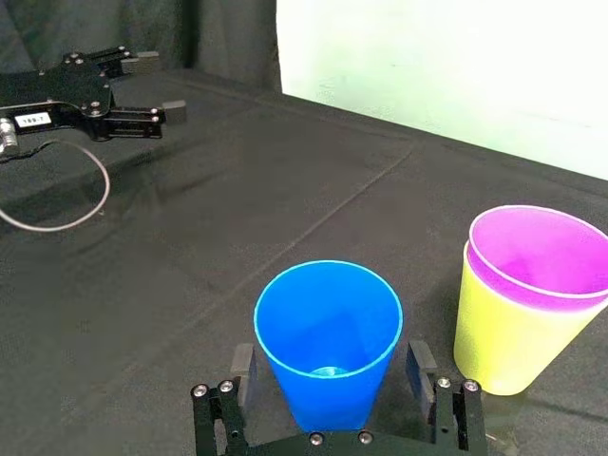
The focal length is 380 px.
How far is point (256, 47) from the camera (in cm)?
80.0
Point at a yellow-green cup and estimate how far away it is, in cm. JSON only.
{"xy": [507, 341], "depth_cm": 17.4}
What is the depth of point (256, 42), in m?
0.79
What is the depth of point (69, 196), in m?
0.40
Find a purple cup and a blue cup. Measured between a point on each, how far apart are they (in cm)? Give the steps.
Purple cup: pixel (541, 256), depth ≈ 20.0 cm
Blue cup: pixel (328, 318), depth ≈ 20.7 cm
Difference in the image plane ≈ 12.0 cm
Depth difference = 20.7 - 20.0 = 0.7 cm
Total distance = √(difference in the image plane² + depth difference²) = √(12.0² + 0.7²) = 12.0 cm
